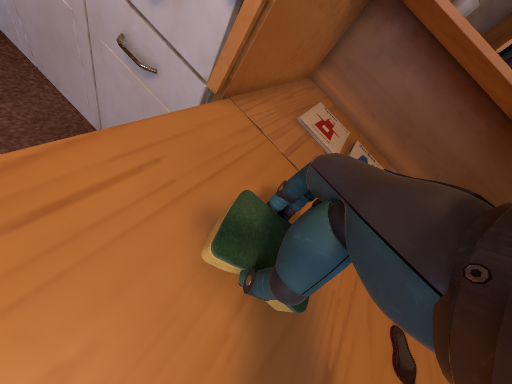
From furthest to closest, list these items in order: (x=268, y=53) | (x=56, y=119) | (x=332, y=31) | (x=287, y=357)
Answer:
(x=56, y=119)
(x=332, y=31)
(x=268, y=53)
(x=287, y=357)

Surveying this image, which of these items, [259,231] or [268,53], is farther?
[268,53]

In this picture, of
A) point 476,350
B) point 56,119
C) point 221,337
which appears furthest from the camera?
point 56,119

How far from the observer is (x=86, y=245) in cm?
15.1

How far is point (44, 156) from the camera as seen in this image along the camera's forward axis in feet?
0.540

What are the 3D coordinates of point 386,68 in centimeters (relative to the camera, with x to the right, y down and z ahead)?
(41.2, -39.0, 58.5)

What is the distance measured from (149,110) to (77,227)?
0.499 m

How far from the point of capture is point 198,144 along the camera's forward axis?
0.263 metres

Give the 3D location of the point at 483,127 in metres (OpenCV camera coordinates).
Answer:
(0.666, -0.189, 0.542)

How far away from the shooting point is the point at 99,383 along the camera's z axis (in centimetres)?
12.2

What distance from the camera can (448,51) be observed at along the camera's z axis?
0.506m

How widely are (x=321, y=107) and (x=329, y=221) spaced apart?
1.944 ft

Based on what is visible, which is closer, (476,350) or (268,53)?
(476,350)

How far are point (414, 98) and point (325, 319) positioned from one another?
0.711 m

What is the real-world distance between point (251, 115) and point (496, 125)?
0.712m

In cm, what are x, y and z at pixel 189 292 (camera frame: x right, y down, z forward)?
(-6.2, 9.3, 17.2)

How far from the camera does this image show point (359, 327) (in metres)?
0.255

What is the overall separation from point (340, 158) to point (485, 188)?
86.6 cm

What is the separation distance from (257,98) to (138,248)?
15.01 inches

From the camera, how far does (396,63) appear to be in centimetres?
56.8

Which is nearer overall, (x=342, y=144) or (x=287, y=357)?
(x=287, y=357)

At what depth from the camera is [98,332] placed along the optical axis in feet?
0.433

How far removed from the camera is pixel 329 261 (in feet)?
0.254
